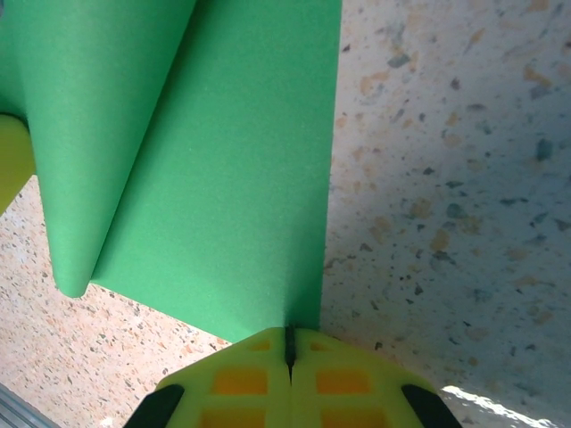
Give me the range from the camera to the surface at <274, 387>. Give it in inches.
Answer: 2.5 in
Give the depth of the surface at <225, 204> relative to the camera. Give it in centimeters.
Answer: 8.6 cm
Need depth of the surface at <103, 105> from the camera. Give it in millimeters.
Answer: 69 mm
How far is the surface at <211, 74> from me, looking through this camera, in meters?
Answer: 0.073 m
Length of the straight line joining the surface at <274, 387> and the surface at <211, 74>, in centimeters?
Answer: 6.3 cm
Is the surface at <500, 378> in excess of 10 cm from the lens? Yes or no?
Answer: No
